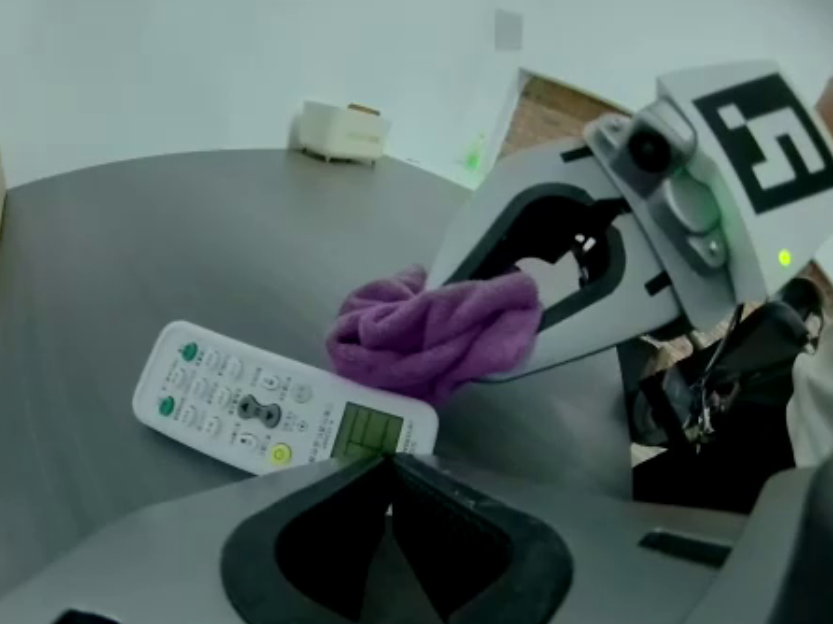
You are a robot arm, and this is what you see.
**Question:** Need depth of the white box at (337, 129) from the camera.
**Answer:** 0.569 m

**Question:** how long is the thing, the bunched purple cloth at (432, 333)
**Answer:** 0.083 m

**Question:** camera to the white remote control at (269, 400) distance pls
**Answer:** 0.106 m

